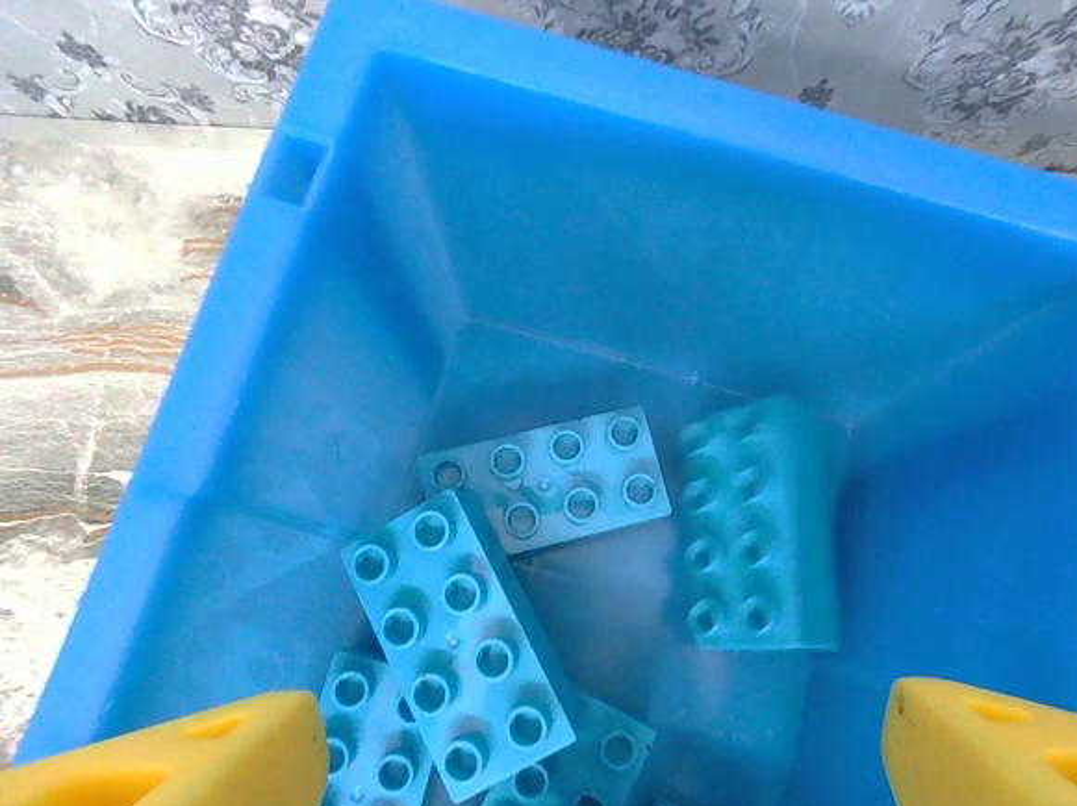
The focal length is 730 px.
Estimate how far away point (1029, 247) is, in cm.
12.4
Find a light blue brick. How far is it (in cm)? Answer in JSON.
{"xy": [590, 777], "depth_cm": 17.8}
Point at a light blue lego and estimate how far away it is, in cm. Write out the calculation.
Location: (562, 482)
Endpoints: (530, 431), (557, 542)
Apparent size = sqrt((557 - 530)^2 + (542 - 431)^2) = 114 px
True size: about 3.1 cm
Distance = focal length * true size / apparent size = 730 * 3.1 / 114 = 19.9 cm
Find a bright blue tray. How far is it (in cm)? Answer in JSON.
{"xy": [508, 230], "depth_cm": 16.1}
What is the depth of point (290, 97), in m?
0.116
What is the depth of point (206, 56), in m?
0.217
